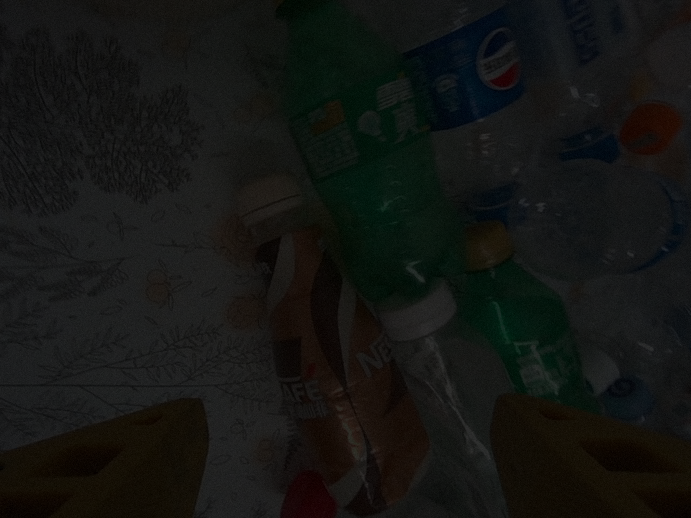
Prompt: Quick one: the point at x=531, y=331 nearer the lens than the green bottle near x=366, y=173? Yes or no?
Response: No.

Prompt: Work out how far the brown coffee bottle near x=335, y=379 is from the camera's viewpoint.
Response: 0.19 metres.

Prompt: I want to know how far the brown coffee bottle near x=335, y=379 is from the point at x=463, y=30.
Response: 0.16 metres.

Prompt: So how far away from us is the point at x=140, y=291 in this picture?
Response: 0.21 metres.

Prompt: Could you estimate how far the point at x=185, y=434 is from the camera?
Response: 0.08 metres.

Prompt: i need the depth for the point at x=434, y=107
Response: 0.21 metres.

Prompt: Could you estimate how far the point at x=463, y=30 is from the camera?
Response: 0.19 metres.

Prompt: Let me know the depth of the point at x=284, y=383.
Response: 0.20 metres.

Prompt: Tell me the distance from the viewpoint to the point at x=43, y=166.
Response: 0.19 metres.

